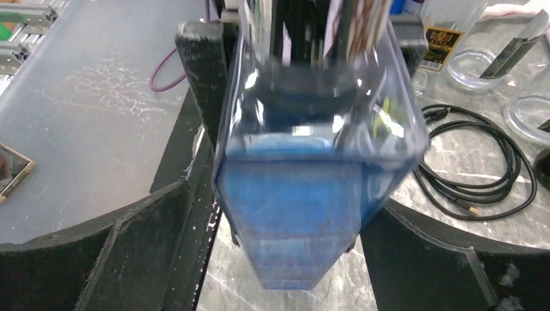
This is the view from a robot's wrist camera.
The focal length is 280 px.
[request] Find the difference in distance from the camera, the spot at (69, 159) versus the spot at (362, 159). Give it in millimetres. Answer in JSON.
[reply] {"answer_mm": 406}
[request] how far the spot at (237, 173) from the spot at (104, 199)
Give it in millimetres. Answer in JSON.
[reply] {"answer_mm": 449}
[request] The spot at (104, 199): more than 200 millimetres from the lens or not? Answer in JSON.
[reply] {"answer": true}
